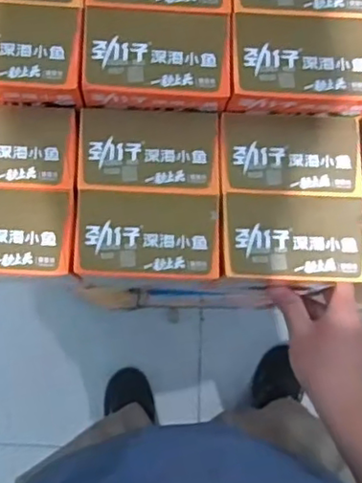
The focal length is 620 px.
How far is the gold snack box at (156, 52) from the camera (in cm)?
51.5
